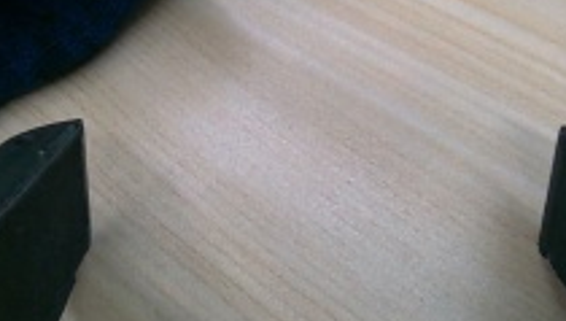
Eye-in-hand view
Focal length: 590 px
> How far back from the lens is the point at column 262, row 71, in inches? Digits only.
4.7
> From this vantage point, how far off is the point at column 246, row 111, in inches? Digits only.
4.6
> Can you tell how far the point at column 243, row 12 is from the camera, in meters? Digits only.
0.125
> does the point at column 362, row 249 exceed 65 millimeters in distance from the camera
yes
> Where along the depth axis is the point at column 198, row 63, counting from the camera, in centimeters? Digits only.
12.0
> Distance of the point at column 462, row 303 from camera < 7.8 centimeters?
no
